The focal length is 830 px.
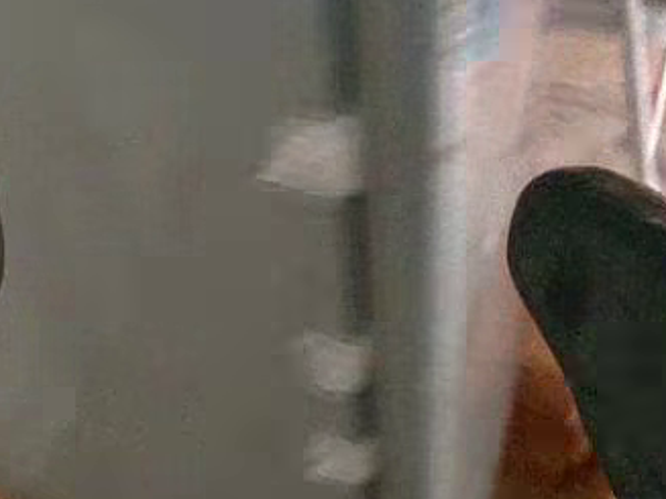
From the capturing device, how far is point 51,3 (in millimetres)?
311

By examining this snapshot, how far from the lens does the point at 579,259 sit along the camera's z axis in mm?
93

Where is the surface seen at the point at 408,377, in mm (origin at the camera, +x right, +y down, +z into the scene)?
(33, 58, 399)

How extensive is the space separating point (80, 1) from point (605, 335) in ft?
0.885

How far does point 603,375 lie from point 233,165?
25.8cm

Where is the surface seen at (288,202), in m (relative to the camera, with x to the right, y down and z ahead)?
(-0.019, -0.019, 0.336)

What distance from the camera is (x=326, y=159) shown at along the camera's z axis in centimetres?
31.4

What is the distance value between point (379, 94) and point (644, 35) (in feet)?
2.465

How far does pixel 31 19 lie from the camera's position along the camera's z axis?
32.2 centimetres

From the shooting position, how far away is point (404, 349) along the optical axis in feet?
1.262

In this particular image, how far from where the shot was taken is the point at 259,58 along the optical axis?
29.0 centimetres

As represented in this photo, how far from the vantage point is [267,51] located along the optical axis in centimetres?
28.7

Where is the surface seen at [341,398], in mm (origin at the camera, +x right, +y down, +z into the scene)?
(2, 73, 423)

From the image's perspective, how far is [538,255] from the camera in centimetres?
10.1

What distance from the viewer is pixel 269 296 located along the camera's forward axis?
0.386 metres

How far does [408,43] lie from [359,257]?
0.105 m

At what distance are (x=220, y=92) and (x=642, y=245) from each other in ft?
0.798
